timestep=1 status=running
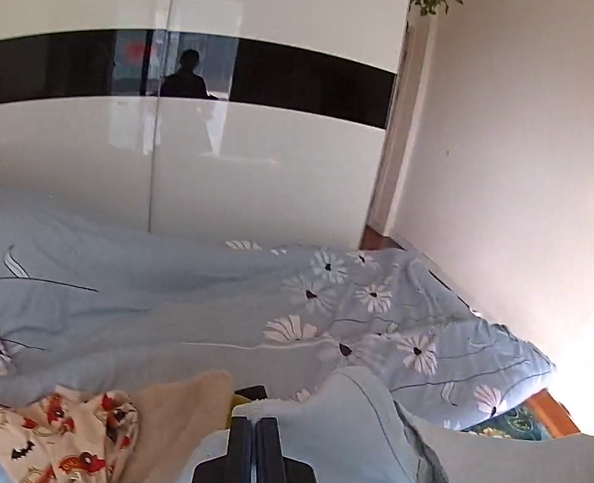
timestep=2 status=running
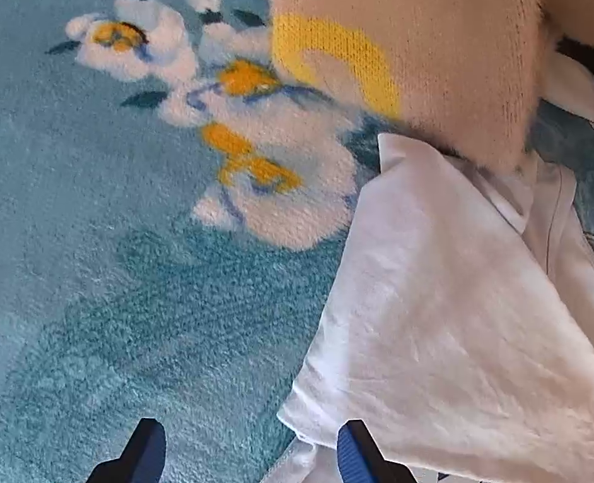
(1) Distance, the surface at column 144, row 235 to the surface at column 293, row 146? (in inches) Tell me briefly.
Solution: 3.0 in
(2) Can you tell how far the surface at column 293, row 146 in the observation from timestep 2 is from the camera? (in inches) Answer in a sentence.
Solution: The camera is 6.9 in from the surface at column 293, row 146 in the observation from timestep 2.
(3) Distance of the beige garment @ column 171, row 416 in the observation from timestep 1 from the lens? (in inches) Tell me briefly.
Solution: Depth: 21.4 in.
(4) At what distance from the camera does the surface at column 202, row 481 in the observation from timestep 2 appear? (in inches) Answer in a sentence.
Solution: The surface at column 202, row 481 in the observation from timestep 2 sits about 6.1 in away.
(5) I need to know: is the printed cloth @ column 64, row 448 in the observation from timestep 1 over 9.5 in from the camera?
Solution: Yes.
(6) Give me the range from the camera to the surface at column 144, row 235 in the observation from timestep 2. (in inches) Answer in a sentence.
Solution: The surface at column 144, row 235 in the observation from timestep 2 sits about 6.2 in away.
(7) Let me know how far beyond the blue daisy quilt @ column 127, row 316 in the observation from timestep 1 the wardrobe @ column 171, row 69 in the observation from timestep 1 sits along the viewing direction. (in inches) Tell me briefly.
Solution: I'd say 18.2 in.
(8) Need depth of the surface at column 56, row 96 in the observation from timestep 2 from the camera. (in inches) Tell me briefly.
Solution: Around 6.0 in.
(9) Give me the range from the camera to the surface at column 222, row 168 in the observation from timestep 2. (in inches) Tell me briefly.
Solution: 6.6 in, roughly.
